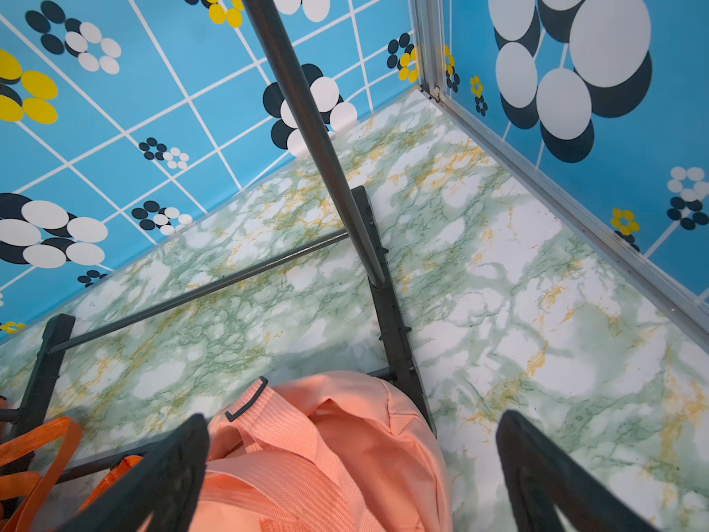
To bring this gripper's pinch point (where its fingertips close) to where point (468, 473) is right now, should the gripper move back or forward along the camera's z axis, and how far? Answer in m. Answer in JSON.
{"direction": "forward", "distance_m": 0.173}

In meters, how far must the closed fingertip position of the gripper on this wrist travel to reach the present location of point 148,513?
0.06

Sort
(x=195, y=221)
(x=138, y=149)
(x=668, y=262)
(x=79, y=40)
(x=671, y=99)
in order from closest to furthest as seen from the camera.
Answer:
(x=671, y=99) → (x=668, y=262) → (x=79, y=40) → (x=138, y=149) → (x=195, y=221)

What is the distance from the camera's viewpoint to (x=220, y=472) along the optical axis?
230 millimetres

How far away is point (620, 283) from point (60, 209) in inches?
31.24

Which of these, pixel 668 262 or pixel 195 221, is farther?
pixel 195 221

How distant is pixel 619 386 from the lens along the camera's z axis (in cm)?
26.9

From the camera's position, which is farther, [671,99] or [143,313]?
[143,313]

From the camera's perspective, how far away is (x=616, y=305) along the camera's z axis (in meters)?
0.30

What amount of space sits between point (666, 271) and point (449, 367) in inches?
9.85

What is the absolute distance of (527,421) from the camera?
0.278 feet

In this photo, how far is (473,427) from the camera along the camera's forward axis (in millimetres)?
284

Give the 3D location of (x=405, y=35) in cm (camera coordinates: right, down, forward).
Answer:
(8.9, -37.4, 51.3)

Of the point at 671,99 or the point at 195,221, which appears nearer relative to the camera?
the point at 671,99

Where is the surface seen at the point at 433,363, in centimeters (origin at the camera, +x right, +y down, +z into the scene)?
(8.4, 9.6, 32.1)

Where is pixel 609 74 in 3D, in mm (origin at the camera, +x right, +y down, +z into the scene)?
(249, -175, 294)

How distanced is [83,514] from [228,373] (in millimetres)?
350

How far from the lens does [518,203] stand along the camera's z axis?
1.248 feet

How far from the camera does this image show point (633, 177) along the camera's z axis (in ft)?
1.05

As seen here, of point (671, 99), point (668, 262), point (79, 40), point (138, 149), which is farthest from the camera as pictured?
point (138, 149)

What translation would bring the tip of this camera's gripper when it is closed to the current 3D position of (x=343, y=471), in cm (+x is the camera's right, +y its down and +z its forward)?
(-0.6, 9.7, 13.3)

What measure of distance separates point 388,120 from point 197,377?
0.49m

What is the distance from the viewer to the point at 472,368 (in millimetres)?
308

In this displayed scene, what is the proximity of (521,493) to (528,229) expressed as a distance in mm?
337

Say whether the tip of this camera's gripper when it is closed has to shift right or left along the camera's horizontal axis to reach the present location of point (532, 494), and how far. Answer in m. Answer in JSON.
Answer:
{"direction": "right", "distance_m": 0.048}

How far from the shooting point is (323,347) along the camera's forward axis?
36.4cm

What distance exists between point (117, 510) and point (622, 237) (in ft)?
1.58
